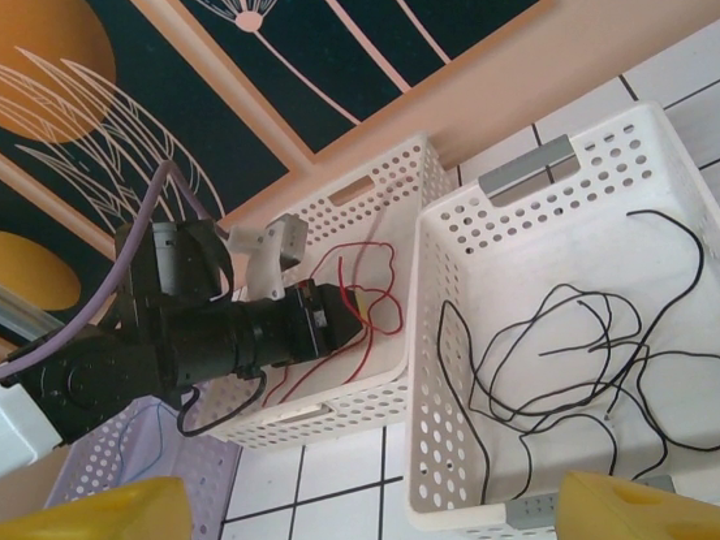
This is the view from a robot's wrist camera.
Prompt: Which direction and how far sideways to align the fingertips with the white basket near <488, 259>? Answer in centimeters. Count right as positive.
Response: 12.1

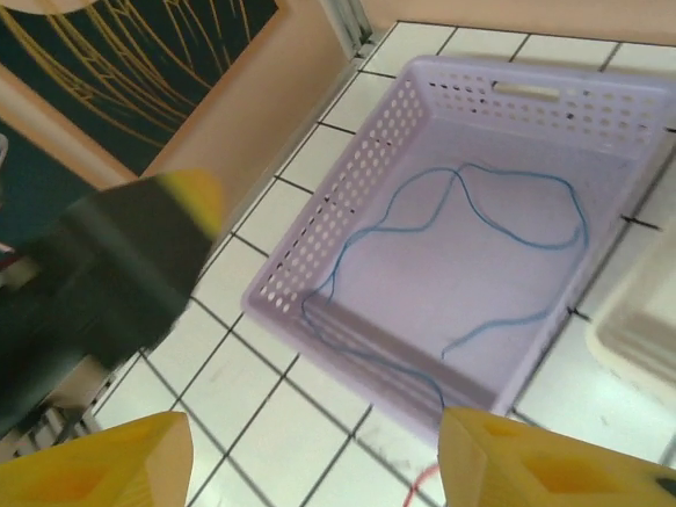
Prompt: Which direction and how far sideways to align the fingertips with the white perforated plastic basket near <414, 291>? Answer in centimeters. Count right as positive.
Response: 10.7

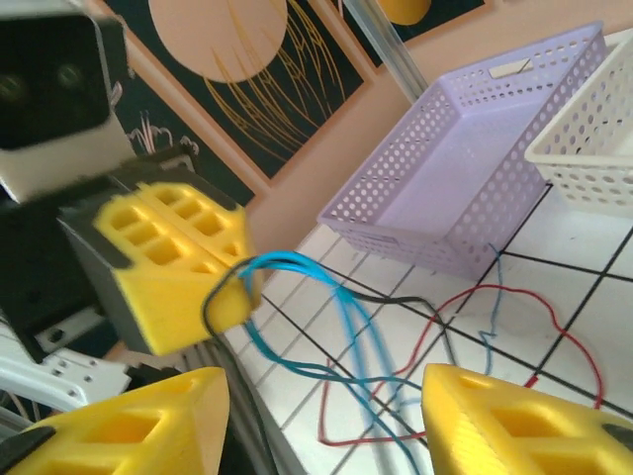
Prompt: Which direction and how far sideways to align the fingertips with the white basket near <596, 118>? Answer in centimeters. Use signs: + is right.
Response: 27.4

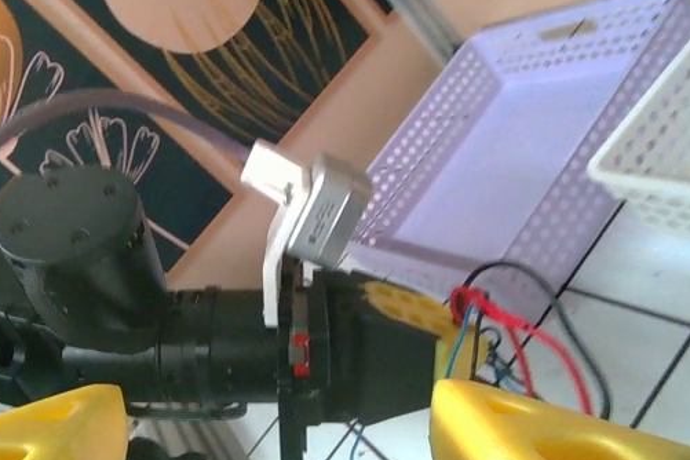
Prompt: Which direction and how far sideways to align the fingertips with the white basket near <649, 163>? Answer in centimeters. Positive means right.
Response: 28.7

